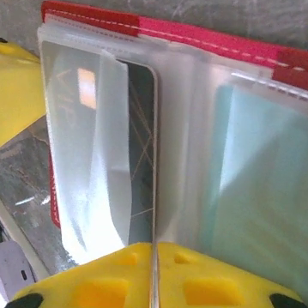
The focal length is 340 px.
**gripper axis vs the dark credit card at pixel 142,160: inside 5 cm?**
yes

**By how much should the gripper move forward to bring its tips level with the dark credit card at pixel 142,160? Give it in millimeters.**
11

